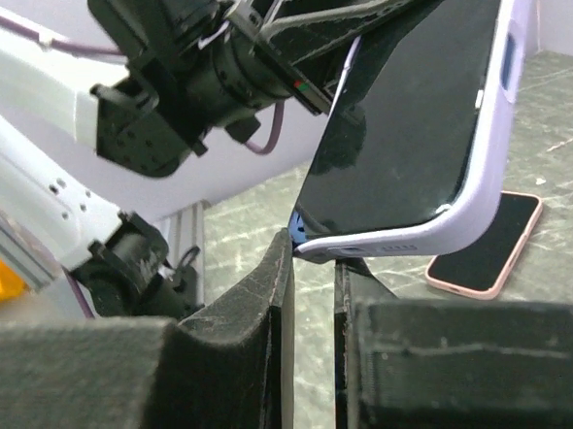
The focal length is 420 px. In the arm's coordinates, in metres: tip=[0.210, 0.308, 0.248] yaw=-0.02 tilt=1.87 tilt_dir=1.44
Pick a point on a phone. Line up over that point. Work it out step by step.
Phone: at (406, 110)
Where the gripper would land: (323, 247)
Error right in the picture: about 0.040 m
Error up in the picture: about 0.002 m
Picture right, in the arm's axes = (cos(yaw), sin(yaw)) = (cos(-0.02), sin(-0.02)) = (1.000, -0.020)
Picture up, in the arm's axes = (-sin(yaw), cos(yaw)) = (0.020, 1.000)
Move = error right * picture right + error up * picture up = 0.040 * (1.000, -0.020) + 0.002 * (0.020, 1.000) = (0.040, 0.001) m
Goal = tip + move = (0.210, 0.308) + (0.040, 0.001) = (0.250, 0.309) m
Length of the move = sqrt(0.040^2 + 0.001^2) = 0.040 m
Lined up before the move (within 0.02 m)? 0.040 >= 0.02, so no
